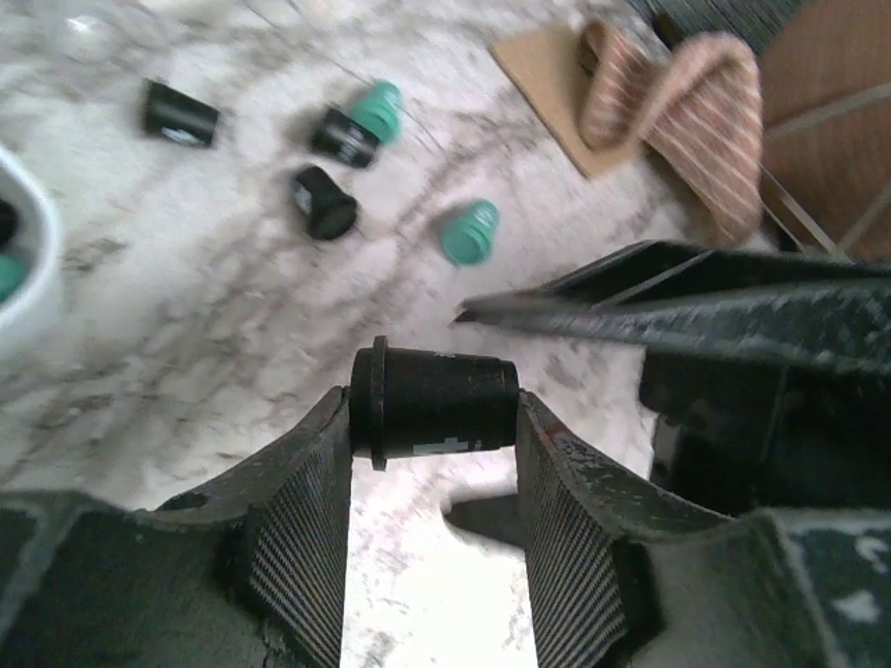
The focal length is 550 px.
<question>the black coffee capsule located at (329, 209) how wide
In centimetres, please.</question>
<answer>About 2.8 centimetres across.</answer>
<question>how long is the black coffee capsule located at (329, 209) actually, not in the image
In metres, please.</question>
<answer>About 0.048 metres, I think.</answer>
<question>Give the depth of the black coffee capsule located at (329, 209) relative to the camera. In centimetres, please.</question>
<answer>It's about 33.0 centimetres away.</answer>
